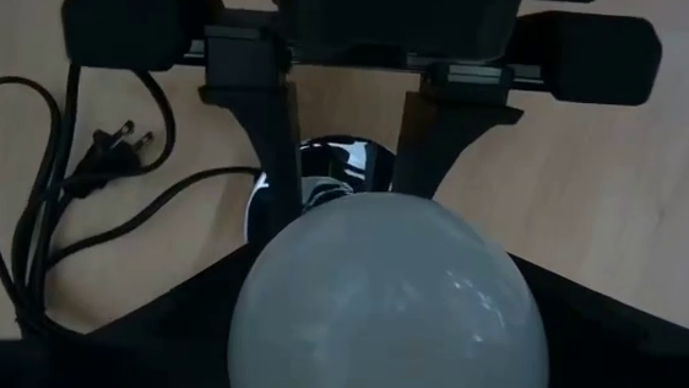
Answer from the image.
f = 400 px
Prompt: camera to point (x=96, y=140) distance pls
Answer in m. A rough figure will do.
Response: About 0.21 m from the camera.

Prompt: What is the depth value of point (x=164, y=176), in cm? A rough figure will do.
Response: Roughly 22 cm from the viewpoint.

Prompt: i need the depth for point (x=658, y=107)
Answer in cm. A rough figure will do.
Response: I'd say 25 cm.

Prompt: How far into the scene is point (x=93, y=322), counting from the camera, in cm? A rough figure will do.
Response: 22 cm from the camera.

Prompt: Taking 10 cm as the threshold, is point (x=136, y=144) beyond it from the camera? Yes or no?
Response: yes

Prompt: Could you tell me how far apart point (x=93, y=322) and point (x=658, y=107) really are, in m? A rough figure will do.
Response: Estimated: 0.36 m.

